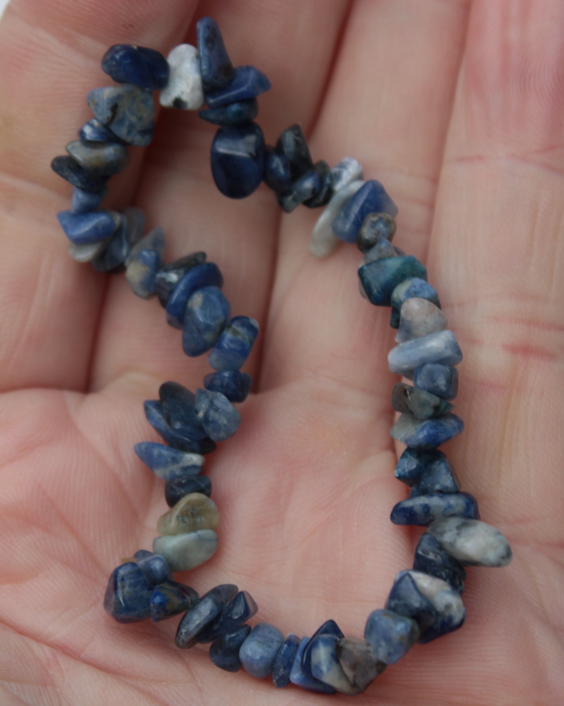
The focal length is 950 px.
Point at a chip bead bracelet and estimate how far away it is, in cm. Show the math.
Pixel: (230, 349)
Edges: (170, 52), (363, 690)
Apparent size = sqrt((363 - 170)^2 + (690 - 52)^2) = 667 px
Real size: about 7.6 cm
Distance = focal length * real size / apparent size = 950 * 7.6 / 667 = 10.8 cm
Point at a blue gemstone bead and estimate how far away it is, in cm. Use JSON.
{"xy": [434, 508], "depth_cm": 9.9}
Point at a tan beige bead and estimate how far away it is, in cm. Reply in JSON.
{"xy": [189, 515], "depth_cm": 10.5}
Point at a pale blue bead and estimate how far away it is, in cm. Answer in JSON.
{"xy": [425, 352], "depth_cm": 10.3}
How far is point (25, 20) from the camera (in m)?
0.110
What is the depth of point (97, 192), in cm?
11.5
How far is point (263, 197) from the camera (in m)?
0.125
